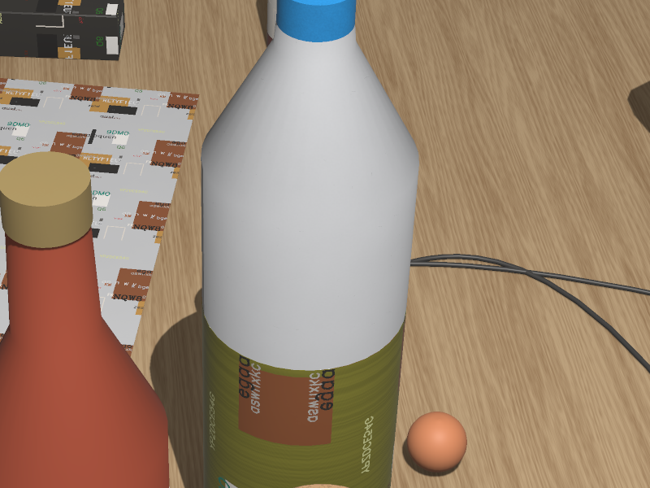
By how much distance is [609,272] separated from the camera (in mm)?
1010

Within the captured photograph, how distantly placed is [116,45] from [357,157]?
0.530m

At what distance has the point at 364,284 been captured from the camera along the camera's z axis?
68.8cm

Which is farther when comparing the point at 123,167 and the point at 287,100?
the point at 123,167

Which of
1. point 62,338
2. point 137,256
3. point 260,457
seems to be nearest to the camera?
point 62,338

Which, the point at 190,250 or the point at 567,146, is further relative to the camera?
the point at 567,146

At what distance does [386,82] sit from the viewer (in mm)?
1157

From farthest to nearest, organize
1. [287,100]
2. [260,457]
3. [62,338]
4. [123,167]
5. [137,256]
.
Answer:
[123,167], [137,256], [260,457], [287,100], [62,338]

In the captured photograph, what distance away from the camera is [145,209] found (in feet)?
3.410

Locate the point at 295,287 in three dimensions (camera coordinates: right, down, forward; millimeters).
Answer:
(-12, 17, 681)

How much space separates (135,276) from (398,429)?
189 millimetres

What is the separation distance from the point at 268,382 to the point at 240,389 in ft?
0.055

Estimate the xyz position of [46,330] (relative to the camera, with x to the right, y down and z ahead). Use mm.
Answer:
(-94, 29, 582)

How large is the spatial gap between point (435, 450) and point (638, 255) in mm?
230

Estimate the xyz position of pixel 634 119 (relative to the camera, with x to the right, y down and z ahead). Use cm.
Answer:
(20.4, -8.2, 113.4)

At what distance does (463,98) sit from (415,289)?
0.202 m

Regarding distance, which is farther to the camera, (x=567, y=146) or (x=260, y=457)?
(x=567, y=146)

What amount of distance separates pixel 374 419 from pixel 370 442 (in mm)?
13

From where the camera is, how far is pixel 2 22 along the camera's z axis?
3.762ft

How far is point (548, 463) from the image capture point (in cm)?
88.7

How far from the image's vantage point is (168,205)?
41.07 inches

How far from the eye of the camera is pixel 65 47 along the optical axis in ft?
3.801

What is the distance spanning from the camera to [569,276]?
1.001 metres
